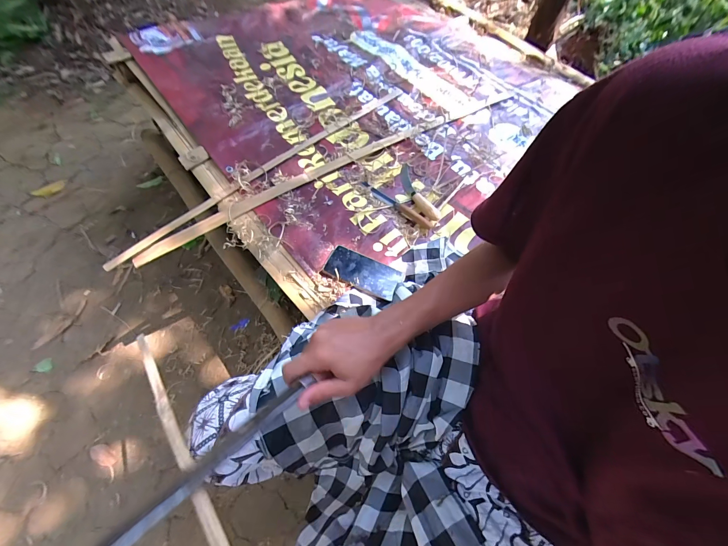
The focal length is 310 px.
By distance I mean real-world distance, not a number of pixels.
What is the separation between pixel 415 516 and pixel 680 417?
1.089 feet

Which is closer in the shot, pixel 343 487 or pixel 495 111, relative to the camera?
pixel 343 487

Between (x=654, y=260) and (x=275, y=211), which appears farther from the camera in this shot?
(x=275, y=211)

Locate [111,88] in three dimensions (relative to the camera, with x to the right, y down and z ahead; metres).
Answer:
(-1.390, -1.015, 1.700)

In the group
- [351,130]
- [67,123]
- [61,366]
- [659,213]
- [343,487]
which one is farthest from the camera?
[67,123]

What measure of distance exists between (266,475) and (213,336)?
2.360 feet

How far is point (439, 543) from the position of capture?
366mm

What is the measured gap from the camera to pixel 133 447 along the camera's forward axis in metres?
0.891

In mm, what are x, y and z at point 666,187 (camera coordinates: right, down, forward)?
(169, -48, 173)

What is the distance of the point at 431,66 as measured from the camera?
1.076 metres

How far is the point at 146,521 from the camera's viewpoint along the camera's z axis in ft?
0.715

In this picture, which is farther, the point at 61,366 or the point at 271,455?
the point at 61,366

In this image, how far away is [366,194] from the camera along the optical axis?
771mm

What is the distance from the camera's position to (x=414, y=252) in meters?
0.685

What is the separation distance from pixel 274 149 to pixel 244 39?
55.3cm

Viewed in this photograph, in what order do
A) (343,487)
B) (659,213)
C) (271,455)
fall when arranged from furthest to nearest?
(343,487)
(271,455)
(659,213)

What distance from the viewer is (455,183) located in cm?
77.0

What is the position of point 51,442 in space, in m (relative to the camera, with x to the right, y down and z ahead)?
(-0.888, 0.482, 0.876)

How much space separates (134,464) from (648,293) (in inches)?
46.97

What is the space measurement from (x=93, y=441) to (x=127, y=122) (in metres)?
1.499

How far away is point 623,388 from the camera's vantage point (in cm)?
22.5

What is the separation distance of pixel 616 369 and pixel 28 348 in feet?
4.887

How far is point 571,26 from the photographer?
1781 mm
